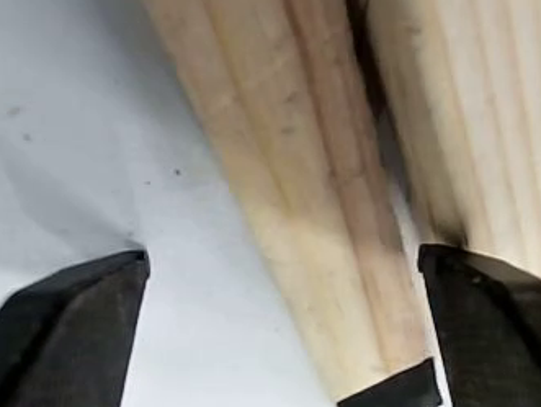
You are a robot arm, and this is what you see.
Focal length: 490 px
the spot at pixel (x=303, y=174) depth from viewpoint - 89 millimetres
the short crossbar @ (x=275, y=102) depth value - 83 millimetres
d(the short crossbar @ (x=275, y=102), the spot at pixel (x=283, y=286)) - 38 millimetres
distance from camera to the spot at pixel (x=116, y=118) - 93 millimetres
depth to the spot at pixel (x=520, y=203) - 93 millimetres
